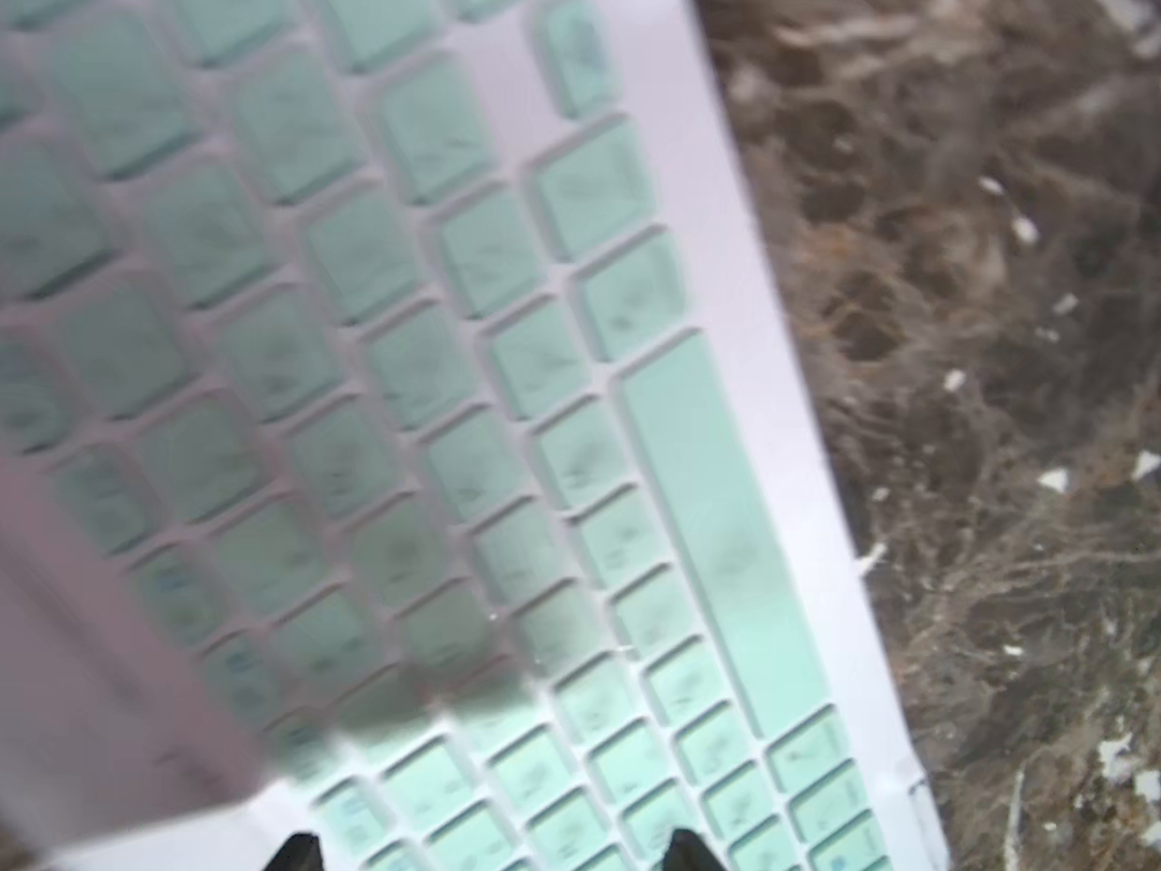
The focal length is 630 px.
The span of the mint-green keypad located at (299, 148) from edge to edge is 1.5 centimeters.
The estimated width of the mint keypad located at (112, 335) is 1.5 centimeters.
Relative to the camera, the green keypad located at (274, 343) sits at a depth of 9.7 centimeters.
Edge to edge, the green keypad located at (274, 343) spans 1.5 centimeters.
